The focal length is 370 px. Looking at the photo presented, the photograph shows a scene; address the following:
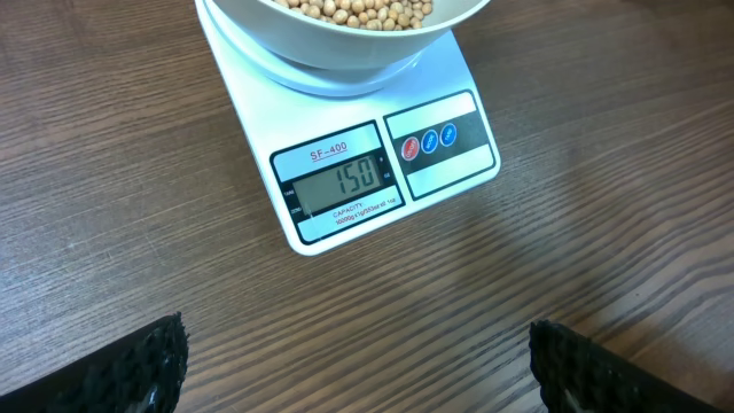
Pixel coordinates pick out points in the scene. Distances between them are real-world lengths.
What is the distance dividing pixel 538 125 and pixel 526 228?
8.1 cm

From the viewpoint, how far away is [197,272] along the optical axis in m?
0.206

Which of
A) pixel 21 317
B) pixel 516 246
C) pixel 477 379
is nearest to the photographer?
pixel 21 317

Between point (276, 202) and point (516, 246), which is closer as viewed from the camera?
point (276, 202)

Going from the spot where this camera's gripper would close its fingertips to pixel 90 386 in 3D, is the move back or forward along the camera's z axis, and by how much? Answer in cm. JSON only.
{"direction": "back", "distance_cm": 3.1}

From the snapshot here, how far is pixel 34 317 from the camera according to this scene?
18.4cm

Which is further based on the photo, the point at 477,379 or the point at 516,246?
the point at 516,246

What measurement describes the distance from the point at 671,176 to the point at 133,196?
1.318ft

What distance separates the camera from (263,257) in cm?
21.7

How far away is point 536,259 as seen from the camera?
0.867ft

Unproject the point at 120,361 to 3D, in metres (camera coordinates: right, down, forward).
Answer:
(-0.048, 0.030, 0.071)

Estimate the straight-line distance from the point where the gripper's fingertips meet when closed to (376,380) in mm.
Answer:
146

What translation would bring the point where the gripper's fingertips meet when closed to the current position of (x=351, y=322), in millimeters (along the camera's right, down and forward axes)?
(-9, 36, 129)

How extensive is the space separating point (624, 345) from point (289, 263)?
0.826 ft

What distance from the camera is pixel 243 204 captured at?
218 mm

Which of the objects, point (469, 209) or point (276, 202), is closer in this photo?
point (276, 202)

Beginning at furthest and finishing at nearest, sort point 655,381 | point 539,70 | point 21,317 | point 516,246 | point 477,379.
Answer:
point 539,70, point 516,246, point 477,379, point 21,317, point 655,381

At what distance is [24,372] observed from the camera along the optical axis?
0.589 ft

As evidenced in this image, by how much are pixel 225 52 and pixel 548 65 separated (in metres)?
0.242

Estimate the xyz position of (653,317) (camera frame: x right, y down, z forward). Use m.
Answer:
(0.219, 0.084, 0.284)

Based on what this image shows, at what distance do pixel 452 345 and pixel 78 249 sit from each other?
22.1 cm

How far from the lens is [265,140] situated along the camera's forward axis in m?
0.205

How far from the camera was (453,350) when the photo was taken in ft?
0.782

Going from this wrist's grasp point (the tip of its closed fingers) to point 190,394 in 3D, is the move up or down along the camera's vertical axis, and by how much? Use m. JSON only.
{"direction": "down", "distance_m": 0.066}

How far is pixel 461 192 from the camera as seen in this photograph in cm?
24.3

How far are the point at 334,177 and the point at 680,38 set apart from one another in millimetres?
362

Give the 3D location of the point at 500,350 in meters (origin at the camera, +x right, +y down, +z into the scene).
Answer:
(0.088, 0.095, 0.247)
